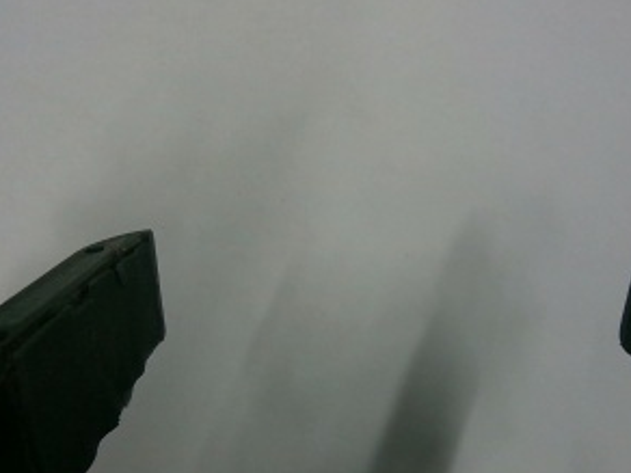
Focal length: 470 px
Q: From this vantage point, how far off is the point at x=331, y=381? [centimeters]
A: 13.3 cm
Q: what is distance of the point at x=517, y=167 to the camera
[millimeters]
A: 157 mm
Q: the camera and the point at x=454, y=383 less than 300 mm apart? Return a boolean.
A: True
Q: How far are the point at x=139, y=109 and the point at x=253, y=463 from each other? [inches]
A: 4.5 in
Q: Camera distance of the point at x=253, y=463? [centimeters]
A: 12.6 cm
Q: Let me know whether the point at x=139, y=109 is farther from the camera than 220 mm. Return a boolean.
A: False
